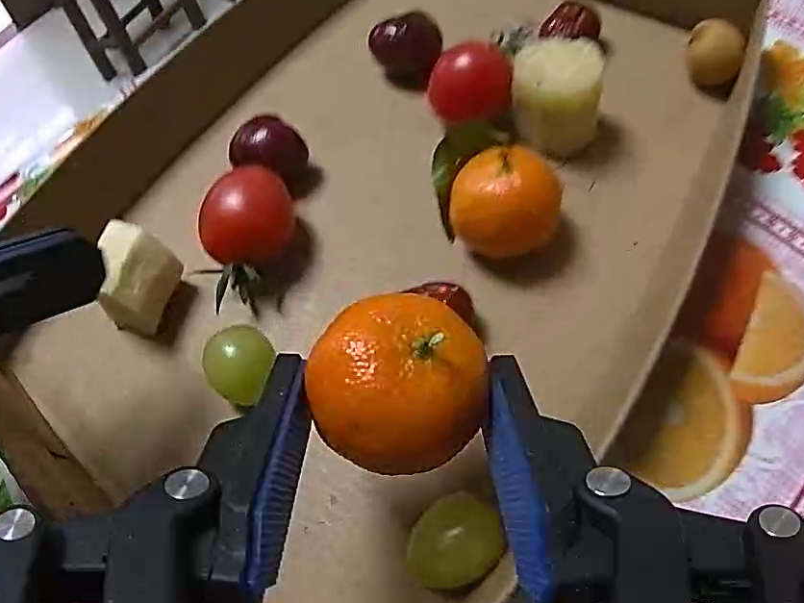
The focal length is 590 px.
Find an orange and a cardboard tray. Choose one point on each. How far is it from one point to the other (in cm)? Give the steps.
Orange: pixel (394, 371), depth ≈ 10.3 cm
Cardboard tray: pixel (89, 410), depth ≈ 17.8 cm
Gap across the image ≈ 11.2 cm
Depth gap = 17.8 - 10.3 = 7.5 cm
Total distance = sqrt(gap across the image^2 + depth gap^2) = sqrt(11.2^2 + 7.5^2) = 13.5 cm
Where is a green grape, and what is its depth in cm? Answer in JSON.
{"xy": [234, 358], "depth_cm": 15.9}
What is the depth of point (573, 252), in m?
0.180
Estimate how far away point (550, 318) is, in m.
0.168
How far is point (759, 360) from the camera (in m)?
0.149
